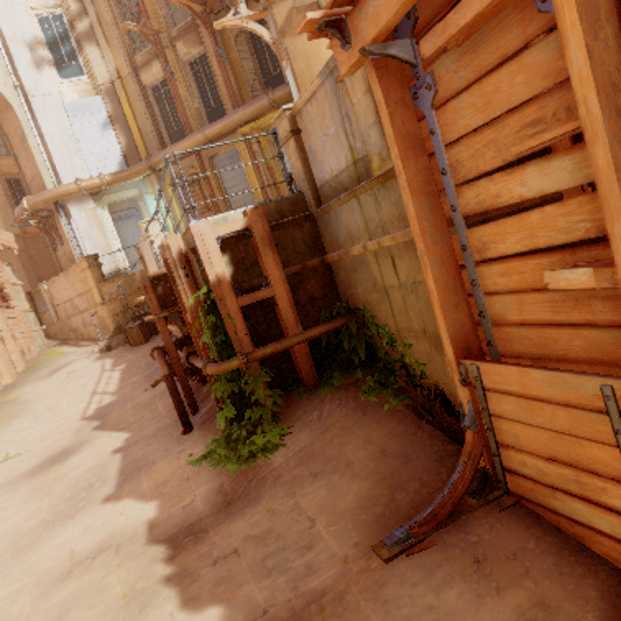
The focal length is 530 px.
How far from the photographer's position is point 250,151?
66.8ft

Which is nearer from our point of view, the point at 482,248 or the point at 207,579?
the point at 482,248

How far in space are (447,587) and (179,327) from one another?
616cm

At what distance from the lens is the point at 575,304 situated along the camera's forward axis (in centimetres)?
372

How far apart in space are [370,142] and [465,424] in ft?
10.4

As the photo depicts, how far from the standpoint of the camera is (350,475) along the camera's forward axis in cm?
580

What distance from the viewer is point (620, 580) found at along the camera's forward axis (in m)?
3.63

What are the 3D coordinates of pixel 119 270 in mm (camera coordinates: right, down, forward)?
(-7445, -1506, 21004)

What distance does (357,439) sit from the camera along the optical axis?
633 centimetres

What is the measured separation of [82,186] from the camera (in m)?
21.9

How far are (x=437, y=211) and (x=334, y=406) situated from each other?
128 inches

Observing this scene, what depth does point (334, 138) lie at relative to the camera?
22.5 ft

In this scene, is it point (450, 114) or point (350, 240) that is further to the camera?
point (350, 240)

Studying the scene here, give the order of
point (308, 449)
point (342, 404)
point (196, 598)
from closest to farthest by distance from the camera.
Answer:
point (196, 598)
point (308, 449)
point (342, 404)

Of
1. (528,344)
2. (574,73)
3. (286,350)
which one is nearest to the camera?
(574,73)

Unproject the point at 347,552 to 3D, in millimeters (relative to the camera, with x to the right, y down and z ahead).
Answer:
(349, 2250, 4717)

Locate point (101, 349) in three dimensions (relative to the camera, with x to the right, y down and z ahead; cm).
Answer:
(-677, 131, 1730)

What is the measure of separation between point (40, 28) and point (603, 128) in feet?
84.1

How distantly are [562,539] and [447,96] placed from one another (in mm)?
3708

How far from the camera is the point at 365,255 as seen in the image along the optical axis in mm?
6874

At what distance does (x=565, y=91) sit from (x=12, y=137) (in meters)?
25.7

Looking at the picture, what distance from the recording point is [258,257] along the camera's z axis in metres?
7.50
